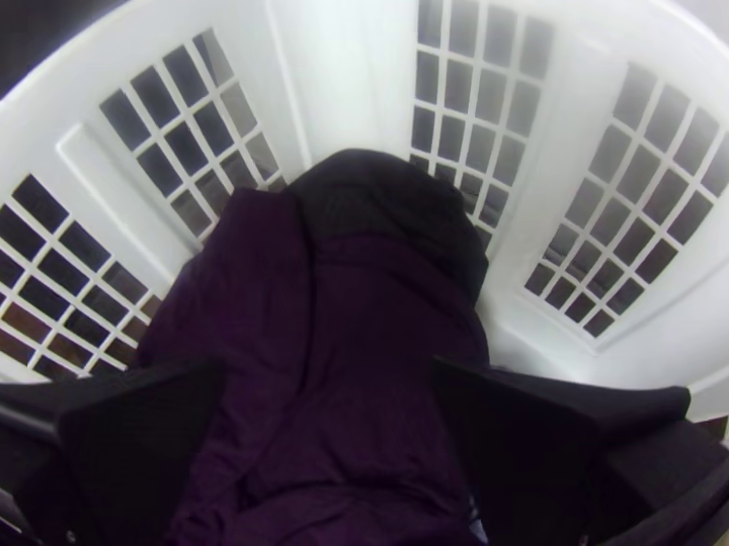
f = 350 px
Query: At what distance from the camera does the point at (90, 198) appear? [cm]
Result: 14.3 centimetres.
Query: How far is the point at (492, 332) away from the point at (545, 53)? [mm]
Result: 245 millimetres.
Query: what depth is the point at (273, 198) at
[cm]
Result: 22.4 centimetres.
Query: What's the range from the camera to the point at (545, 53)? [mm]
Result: 137 millimetres.
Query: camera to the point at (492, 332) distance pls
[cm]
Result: 31.4 centimetres.
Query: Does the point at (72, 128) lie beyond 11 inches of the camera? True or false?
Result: False.
